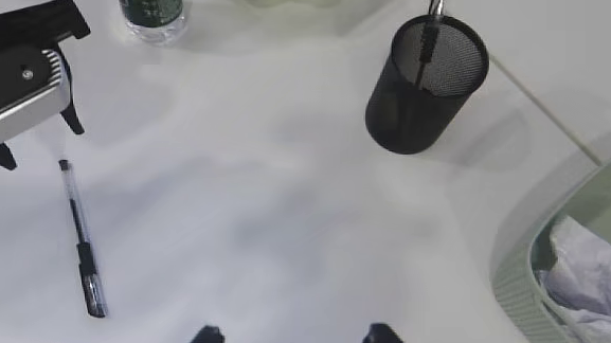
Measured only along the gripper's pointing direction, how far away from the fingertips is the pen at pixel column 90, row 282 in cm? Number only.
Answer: 29.2
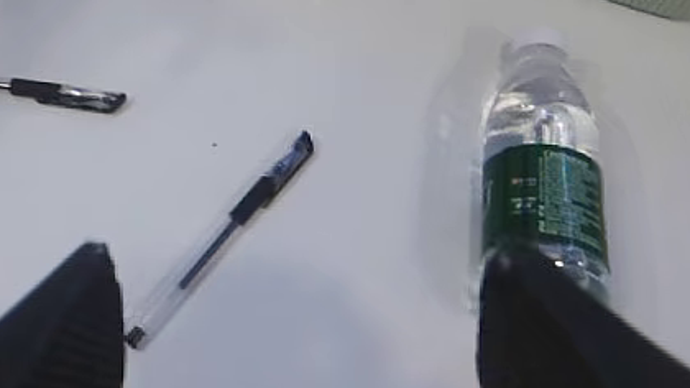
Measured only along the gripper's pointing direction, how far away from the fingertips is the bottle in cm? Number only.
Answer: 24.0
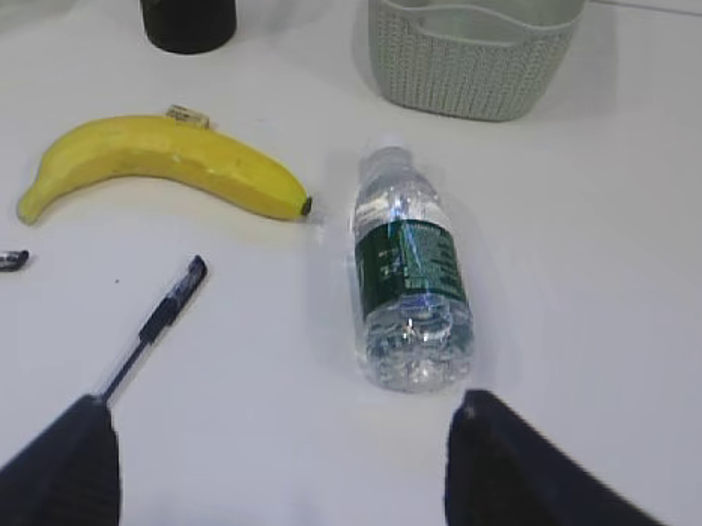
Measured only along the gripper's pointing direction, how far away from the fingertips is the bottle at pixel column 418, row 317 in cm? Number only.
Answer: 24.0
